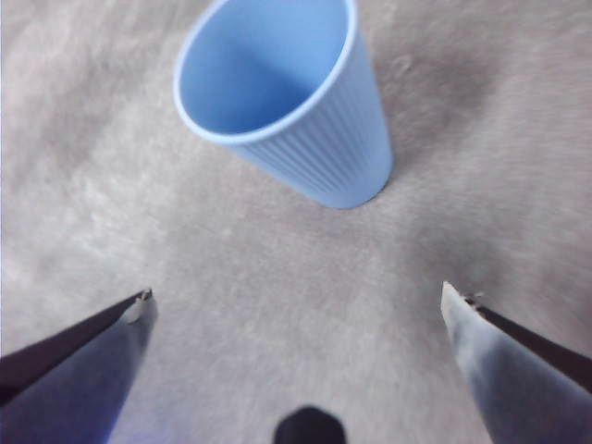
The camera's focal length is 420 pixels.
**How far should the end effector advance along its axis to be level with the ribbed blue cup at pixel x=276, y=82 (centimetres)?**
approx. 12.5 cm

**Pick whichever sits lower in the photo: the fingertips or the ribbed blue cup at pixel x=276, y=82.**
the fingertips

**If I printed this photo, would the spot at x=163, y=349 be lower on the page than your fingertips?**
yes

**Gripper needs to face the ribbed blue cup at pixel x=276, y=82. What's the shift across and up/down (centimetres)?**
left 1.4 cm, up 6.0 cm

